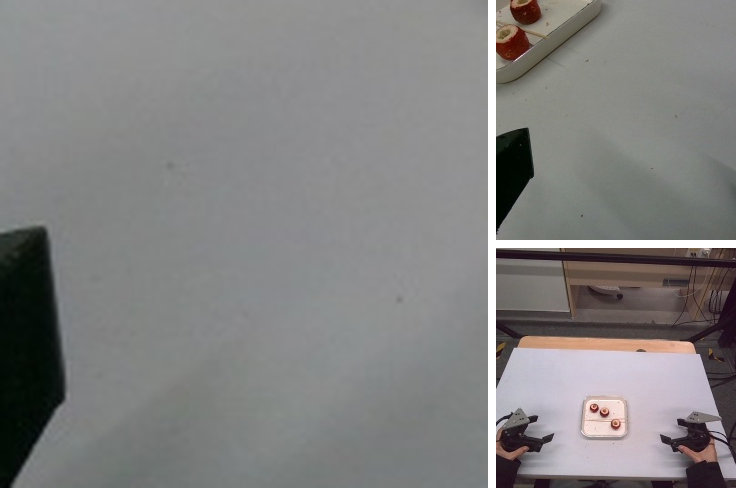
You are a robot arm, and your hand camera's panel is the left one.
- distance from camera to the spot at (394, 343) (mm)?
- 134 mm
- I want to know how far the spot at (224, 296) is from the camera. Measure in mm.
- 139 mm
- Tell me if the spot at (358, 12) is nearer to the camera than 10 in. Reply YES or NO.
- YES
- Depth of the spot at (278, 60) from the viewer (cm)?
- 17.2 cm
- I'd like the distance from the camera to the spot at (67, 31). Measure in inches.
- 7.0 in
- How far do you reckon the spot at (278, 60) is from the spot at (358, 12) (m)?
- 0.025 m
